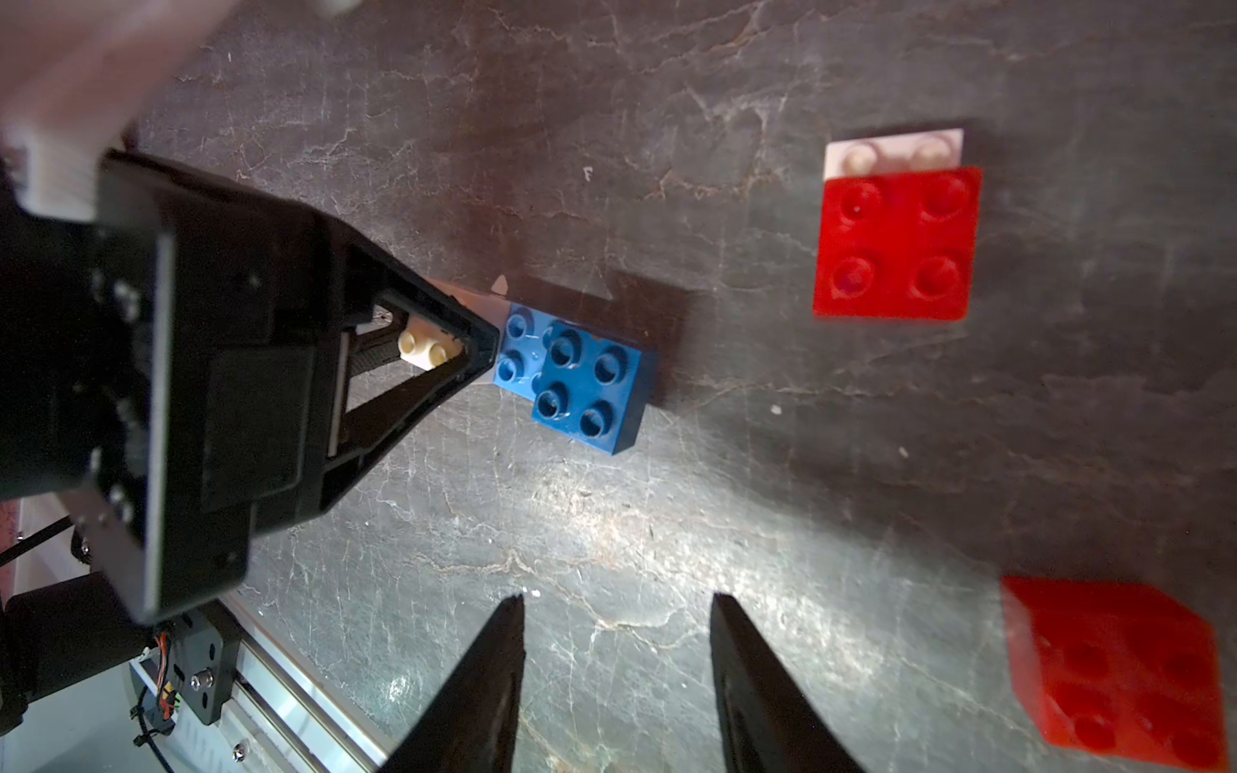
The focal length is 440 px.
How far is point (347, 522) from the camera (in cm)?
24.4
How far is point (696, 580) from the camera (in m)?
0.163
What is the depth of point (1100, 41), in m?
0.115
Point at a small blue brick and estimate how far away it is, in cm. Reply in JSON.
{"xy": [594, 382], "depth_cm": 13.3}
